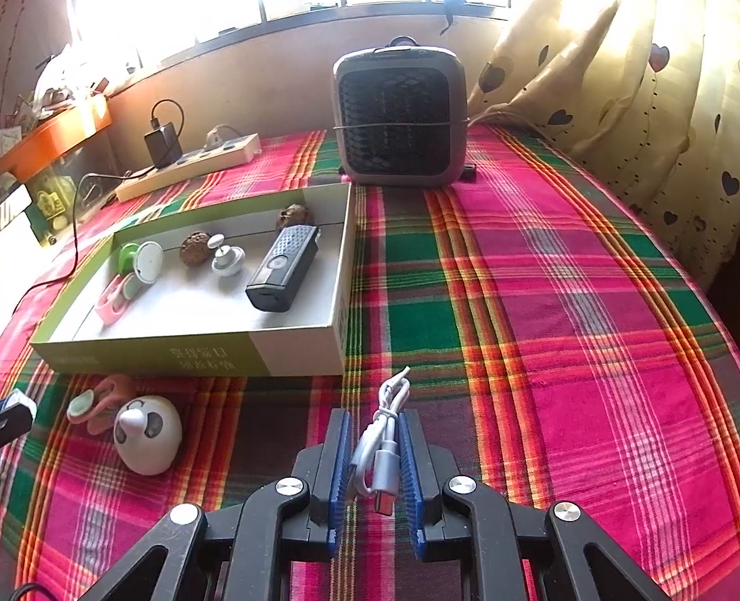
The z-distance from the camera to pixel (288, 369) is 16.4 cm.
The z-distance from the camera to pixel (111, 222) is 39.4 cm.
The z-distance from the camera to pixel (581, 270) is 21.1 cm.
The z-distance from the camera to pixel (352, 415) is 15.2 cm.
